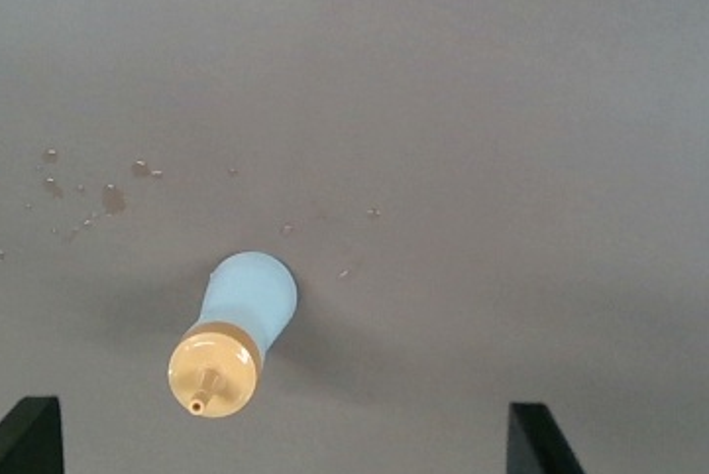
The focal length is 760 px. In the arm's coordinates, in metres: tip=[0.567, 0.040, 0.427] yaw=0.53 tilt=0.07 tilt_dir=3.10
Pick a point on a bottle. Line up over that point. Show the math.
Bottle: pixel (250, 296)
Spot straight below the gripper: (354, 173)
Error right in the picture: about -0.071 m
Error up in the picture: about -0.076 m
Picture right, in the arm's axes = (cos(yaw), sin(yaw)) = (cos(0.53), sin(0.53)) = (0.863, 0.506)
Picture up, in the arm's axes = (-sin(yaw), cos(yaw)) = (-0.506, 0.863)
Move = error right * picture right + error up * picture up = -0.071 * (0.863, 0.506) + (-0.076) * (-0.506, 0.863) = (-0.023, -0.102) m
Target = tip + move = (0.567, 0.040) + (-0.023, -0.102) = (0.544, -0.062) m
Length of the move = sqrt((-0.023)^2 + (-0.102)^2) = 0.105 m
Lined up already (within 0.02 m)? 0.105 >= 0.02, so no
